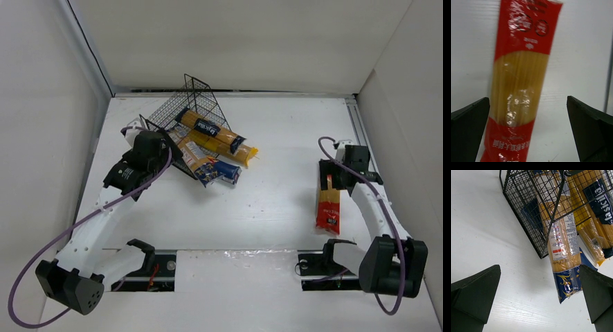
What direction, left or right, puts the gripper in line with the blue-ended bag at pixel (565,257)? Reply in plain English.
Measured against the claw, the blue-ended bag at pixel (565,257) lies right.
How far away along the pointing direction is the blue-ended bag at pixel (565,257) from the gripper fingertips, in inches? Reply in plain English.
To be level with the blue-ended bag at pixel (565,257), the gripper must still advance 3.0 inches.
